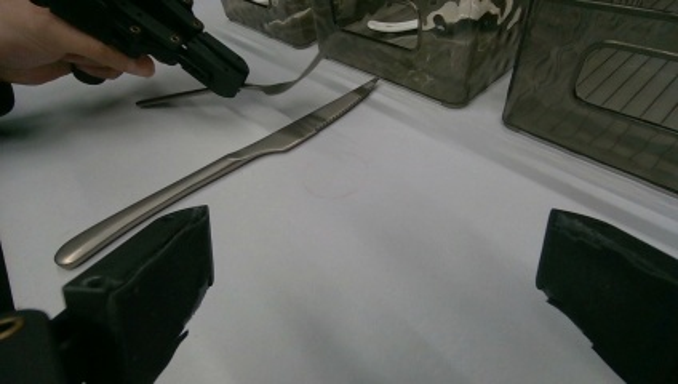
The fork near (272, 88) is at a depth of 29 cm.
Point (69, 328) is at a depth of 6 cm.
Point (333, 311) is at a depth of 15 cm.
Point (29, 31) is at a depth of 22 cm.
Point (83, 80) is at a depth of 27 cm.
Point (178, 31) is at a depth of 24 cm.
